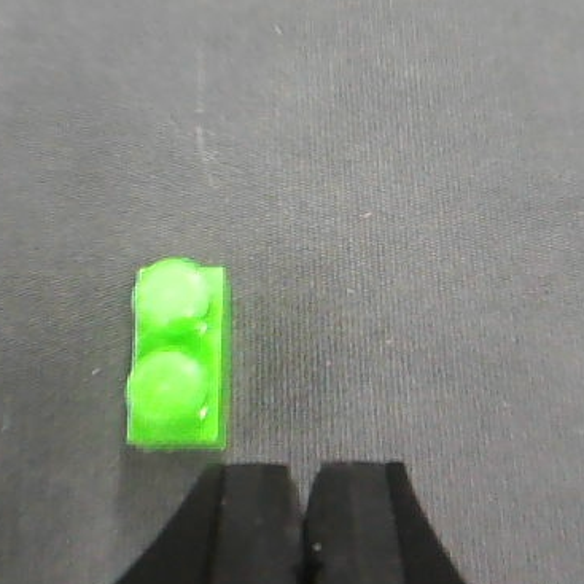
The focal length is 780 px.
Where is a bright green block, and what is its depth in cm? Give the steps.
Location: (179, 381)
Edge pixels: (176, 448), (180, 258)
Apparent size = √((180 - 176)² + (448 - 258)²) = 190 px
Physical size ≈ 6.3 cm
Depth = focal length · physical size / apparent size = 780 · 6.3 / 190 = 25.9 cm
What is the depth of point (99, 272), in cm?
31.7
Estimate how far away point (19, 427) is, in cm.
29.9
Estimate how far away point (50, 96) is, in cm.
34.1
